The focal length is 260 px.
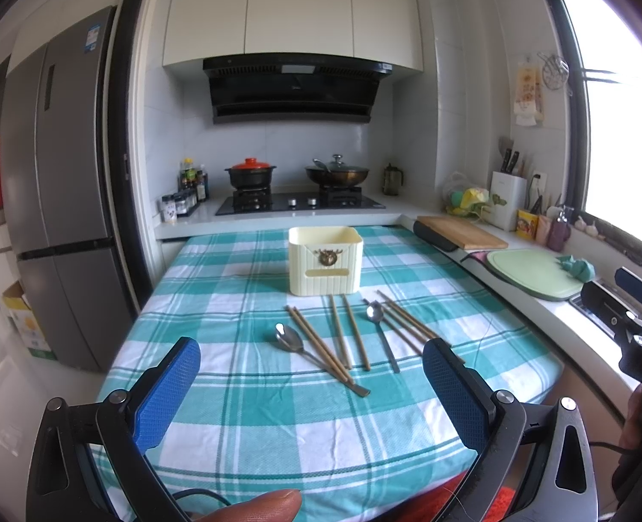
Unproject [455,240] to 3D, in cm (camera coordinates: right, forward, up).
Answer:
(41.9, 74.8, 6.4)

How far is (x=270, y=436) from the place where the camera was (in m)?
0.275

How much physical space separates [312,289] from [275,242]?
36.9cm

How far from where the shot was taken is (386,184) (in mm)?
1508

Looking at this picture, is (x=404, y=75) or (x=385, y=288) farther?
(x=404, y=75)

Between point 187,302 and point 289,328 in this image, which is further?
point 187,302

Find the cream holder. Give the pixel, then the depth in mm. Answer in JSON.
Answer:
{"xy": [325, 262], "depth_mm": 562}

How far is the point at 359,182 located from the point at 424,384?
1.061 metres

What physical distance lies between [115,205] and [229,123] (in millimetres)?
824

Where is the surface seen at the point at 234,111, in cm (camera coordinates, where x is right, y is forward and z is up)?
(-45.1, 118.2, 79.6)

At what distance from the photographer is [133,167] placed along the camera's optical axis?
0.722m

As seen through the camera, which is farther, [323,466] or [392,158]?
[392,158]

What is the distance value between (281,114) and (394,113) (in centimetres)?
69.8

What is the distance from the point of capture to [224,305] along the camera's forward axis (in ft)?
1.790

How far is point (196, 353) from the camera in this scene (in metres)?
0.102

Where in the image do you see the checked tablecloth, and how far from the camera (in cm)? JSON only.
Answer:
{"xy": [269, 430], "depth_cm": 28.4}

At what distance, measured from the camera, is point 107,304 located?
0.895 meters

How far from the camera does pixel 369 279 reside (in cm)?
67.3

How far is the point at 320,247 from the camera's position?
1.795 feet
